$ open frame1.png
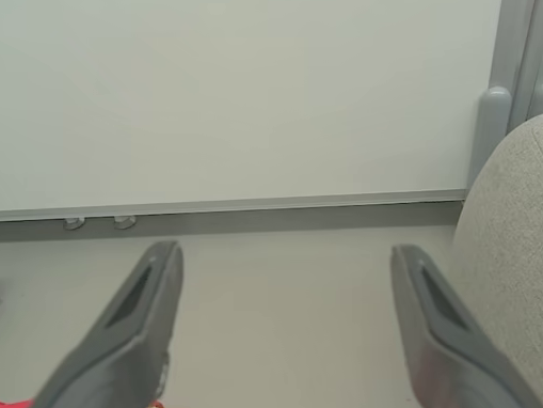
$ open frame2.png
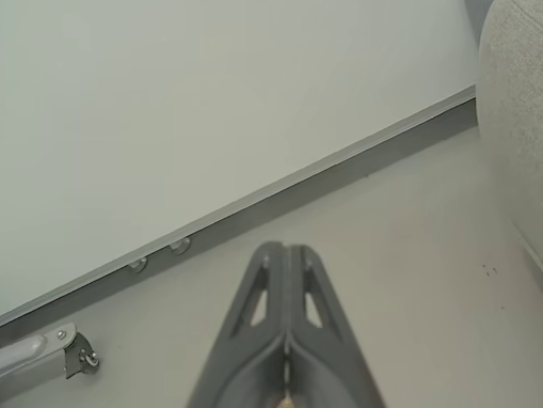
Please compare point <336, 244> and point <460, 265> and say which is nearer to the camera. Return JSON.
{"estimate": "point <460, 265>"}

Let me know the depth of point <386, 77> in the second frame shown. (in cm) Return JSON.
{"estimate_cm": 77.2}

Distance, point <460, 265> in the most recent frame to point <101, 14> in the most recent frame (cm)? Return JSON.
{"estimate_cm": 56.3}

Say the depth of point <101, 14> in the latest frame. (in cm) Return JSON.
{"estimate_cm": 68.9}

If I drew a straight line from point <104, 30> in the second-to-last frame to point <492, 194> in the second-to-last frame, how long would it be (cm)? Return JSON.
{"estimate_cm": 54.3}

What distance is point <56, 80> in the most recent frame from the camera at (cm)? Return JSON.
{"estimate_cm": 73.4}

